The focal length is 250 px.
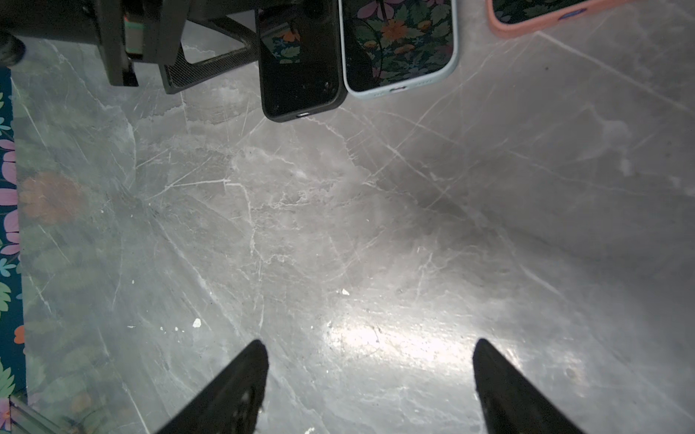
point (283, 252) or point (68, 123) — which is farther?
point (68, 123)

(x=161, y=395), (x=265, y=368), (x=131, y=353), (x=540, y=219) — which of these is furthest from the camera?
(x=131, y=353)

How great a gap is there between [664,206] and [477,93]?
0.329ft

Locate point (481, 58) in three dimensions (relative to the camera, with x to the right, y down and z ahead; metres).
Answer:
(0.078, -0.086, 0.136)

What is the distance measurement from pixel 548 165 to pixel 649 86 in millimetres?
50

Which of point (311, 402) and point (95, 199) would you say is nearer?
point (311, 402)

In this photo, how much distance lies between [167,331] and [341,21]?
33.2 centimetres

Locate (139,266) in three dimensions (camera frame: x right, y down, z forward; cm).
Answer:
(-24.0, 5.4, 31.5)

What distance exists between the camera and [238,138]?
23.1 centimetres

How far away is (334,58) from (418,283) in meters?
0.154

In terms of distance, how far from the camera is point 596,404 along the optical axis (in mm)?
119

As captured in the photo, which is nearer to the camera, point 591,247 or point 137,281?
point 591,247

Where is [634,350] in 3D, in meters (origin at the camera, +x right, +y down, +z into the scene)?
(0.138, 0.060, 0.111)

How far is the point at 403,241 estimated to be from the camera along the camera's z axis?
0.536 ft

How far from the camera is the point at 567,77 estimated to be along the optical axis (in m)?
0.118

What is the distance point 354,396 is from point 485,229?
0.144m

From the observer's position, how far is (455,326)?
0.493 ft

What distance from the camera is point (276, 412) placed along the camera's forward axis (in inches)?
8.72

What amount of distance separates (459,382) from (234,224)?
0.692 feet

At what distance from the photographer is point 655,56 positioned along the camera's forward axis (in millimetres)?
102

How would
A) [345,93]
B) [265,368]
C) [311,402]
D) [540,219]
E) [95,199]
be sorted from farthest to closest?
[95,199] → [311,402] → [345,93] → [540,219] → [265,368]

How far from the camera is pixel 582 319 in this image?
0.120 metres

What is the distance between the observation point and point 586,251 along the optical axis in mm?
118
